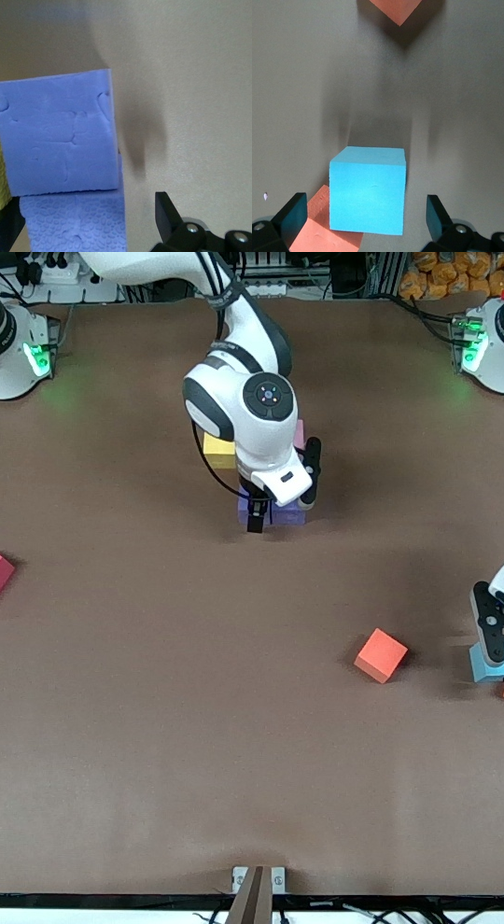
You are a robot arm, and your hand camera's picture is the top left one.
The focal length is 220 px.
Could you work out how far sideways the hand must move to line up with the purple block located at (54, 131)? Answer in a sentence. To be in line with the purple block located at (54, 131), the fingertips should slide 1.4 cm to the left.
